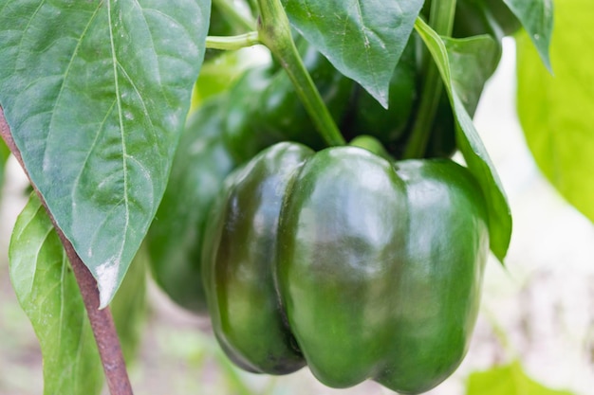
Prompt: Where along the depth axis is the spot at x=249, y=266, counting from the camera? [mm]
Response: 386 mm.

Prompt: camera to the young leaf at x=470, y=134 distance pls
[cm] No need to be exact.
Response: 35 cm.

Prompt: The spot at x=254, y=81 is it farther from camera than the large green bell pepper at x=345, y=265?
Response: Yes.

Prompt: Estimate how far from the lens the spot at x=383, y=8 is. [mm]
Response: 329 mm.

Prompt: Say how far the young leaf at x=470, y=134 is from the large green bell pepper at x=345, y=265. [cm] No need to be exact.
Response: 5 cm.

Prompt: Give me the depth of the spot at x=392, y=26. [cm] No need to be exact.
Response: 33 cm.

